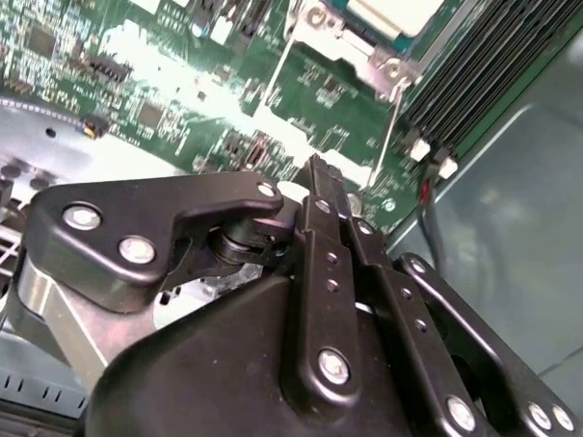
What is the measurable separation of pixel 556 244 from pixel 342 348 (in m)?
0.13

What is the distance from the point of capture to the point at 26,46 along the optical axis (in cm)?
18.2

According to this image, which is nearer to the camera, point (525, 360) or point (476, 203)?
point (525, 360)

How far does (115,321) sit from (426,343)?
0.06 metres

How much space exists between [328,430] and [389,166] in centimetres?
18.1

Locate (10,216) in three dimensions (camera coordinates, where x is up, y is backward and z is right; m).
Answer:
(0.001, -0.207, -0.156)

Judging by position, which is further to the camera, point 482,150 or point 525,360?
point 482,150

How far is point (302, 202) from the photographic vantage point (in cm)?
12.6

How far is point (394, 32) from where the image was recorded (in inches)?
6.95

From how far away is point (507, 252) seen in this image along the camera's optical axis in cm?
16.9

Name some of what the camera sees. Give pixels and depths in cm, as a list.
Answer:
- seemingly unlatched locking lever [385,141]: 21.1 cm
- cpu [396,2]: 16.9 cm

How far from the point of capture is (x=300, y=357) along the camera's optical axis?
0.210 ft

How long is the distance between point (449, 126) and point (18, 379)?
262 millimetres

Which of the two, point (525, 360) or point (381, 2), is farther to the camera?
point (381, 2)

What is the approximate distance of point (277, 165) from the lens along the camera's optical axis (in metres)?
0.22

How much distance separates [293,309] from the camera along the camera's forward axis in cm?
7.9

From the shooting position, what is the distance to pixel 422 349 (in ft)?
0.26

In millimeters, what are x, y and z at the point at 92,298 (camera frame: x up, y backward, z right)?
(-15, -70, -37)
